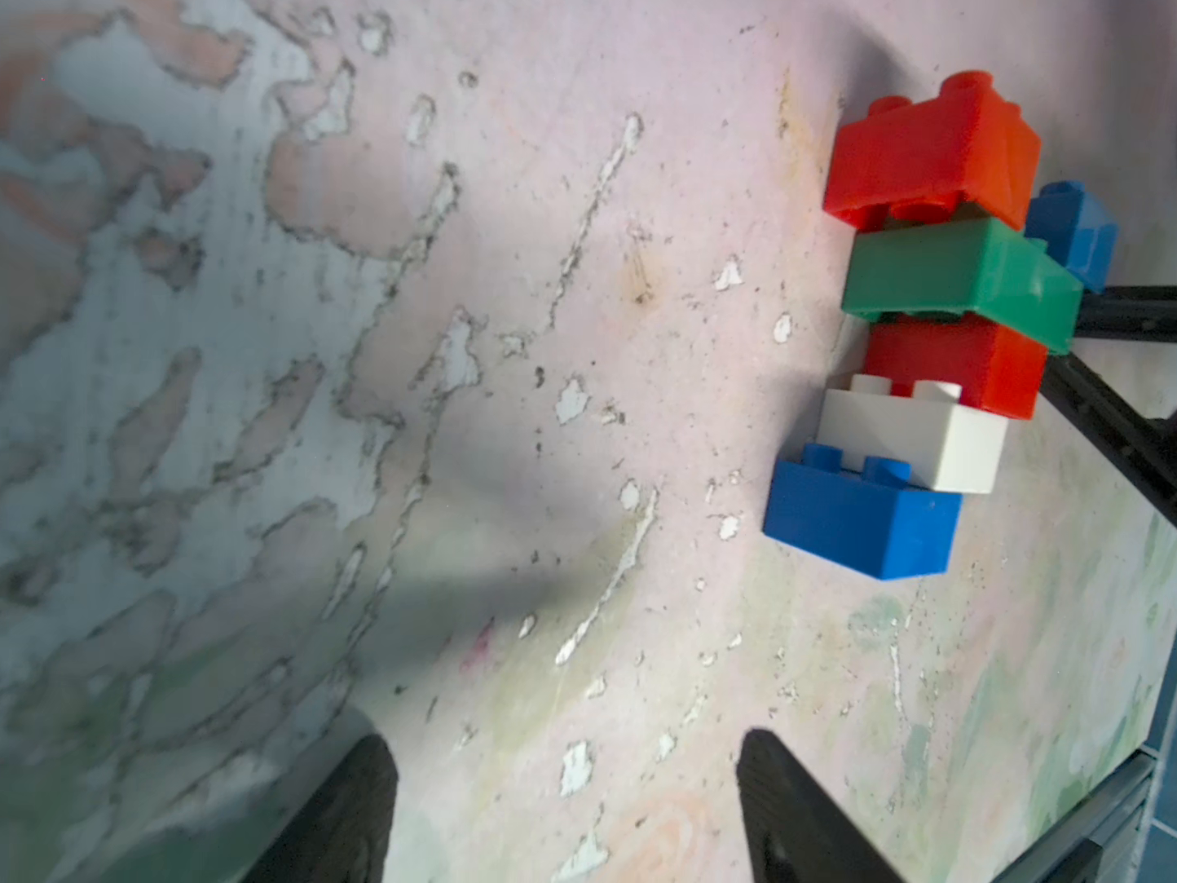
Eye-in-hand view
I'm curious how long the blue plastic lego brick seen at (x=873, y=524) is. Use mm. Roughly is fine.
45 millimeters

More than 45 millimeters wide: is that true of the blue plastic lego brick seen at (x=873, y=524)?
no

What distance separates the blue plastic lego brick seen at (x=873, y=524) from the green brick seen at (x=966, y=266)? Use mm. Roughly is fine.
58 millimeters

